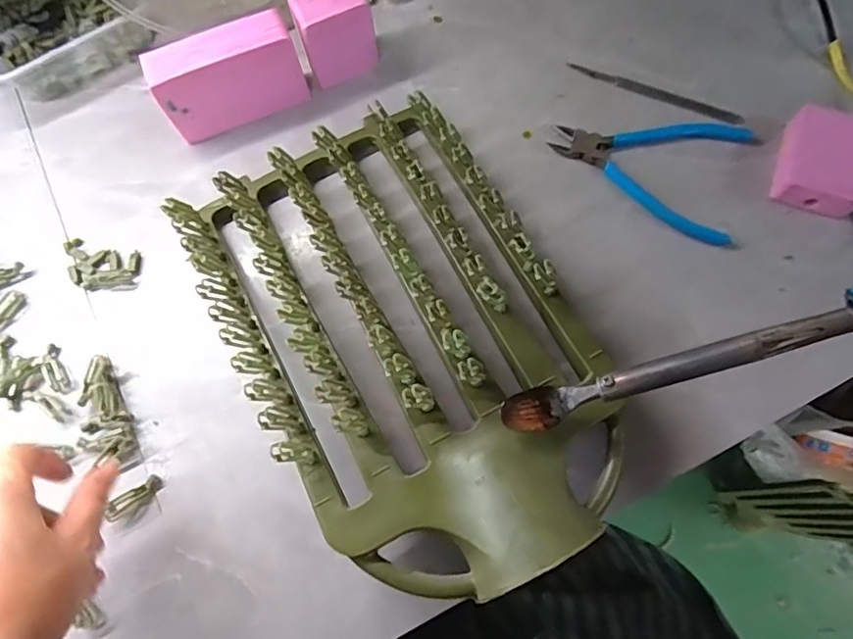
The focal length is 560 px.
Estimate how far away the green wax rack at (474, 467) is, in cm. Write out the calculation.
Edges: (313, 132), (537, 578)
Actual span across the line of sight ≈ 32.8 cm
Span in pixels = √((537 − 313)² + (578 − 132)²) = 499 px
Distance from the camera = focal length × actual span ÷ span in pixels = 560 × 32.8 ÷ 499 = 36.8 cm
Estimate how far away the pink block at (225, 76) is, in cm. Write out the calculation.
Edges: (156, 102), (295, 48)
Actual span across the line of sight ≈ 11.8 cm
Span in pixels = √((295 − 156)² + (102 − 48)²) = 149 px
Distance from the camera = focal length × actual span ÷ span in pixels = 560 × 11.8 ÷ 149 = 44.3 cm
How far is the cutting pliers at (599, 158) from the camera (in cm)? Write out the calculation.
Edges: (555, 126), (733, 244)
Actual span across the line of sight ≈ 16.8 cm
Span in pixels = √((733 − 555)² + (244 − 126)²) = 214 px
Distance from the camera = focal length × actual span ÷ span in pixels = 560 × 16.8 ÷ 214 = 44.0 cm
